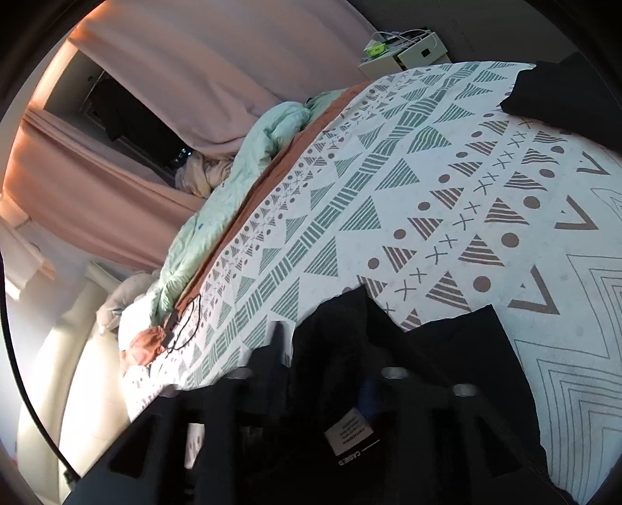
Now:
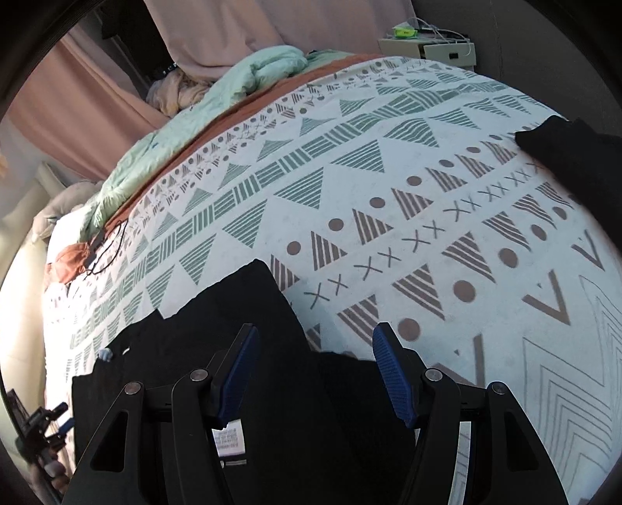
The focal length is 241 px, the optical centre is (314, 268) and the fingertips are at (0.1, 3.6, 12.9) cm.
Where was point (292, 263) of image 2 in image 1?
[376, 274]
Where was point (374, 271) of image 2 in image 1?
[441, 255]
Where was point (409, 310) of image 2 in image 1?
[477, 271]
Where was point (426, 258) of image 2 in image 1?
[474, 230]
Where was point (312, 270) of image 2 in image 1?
[395, 273]
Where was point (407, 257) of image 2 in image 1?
[461, 236]
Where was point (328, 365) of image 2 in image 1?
[432, 332]
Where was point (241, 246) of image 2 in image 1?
[327, 278]
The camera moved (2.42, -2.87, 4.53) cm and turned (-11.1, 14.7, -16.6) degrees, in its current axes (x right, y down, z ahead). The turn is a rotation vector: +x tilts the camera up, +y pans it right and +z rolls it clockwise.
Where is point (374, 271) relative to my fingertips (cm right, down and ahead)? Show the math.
In image 1: (441, 255)
Lens distortion: too large to triangulate
Estimated depth ≈ 18.1 cm
Right of the camera = (x - centre x) · depth / focal length = (374 - 314) · 18.1 / 241 = 4.5 cm
Down from the camera = (y - centre y) · depth / focal length = (271 - 268) · 18.1 / 241 = 0.2 cm
Offset = (right, down, depth) - fingertips = (4.5, 0.2, 18.1) - (0.1, 3.6, 12.9) = (4.4, -3.4, 5.2) cm
Between the fingers? no
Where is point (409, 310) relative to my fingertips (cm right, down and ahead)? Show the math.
In image 1: (477, 271)
Lens distortion: too large to triangulate
Estimated depth ≈ 15.3 cm
Right of the camera ≈ 6.5 cm
Down from the camera ≈ 2.9 cm
Offset = (right, down, depth) - fingertips = (6.5, 2.9, 15.3) - (0.1, 3.6, 12.9) = (6.4, -0.7, 2.4) cm
Between the fingers? no
